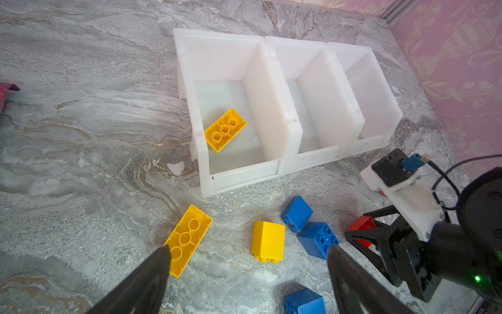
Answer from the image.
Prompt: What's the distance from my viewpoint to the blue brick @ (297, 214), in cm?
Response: 26.0 cm

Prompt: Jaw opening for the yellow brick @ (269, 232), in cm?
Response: 4.1 cm

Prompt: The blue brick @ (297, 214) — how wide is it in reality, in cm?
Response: 3.7 cm

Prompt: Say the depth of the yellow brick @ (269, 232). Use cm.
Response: 22.2 cm

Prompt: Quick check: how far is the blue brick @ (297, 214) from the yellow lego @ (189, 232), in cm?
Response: 15.1 cm

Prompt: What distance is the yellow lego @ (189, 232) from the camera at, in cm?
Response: 20.1 cm

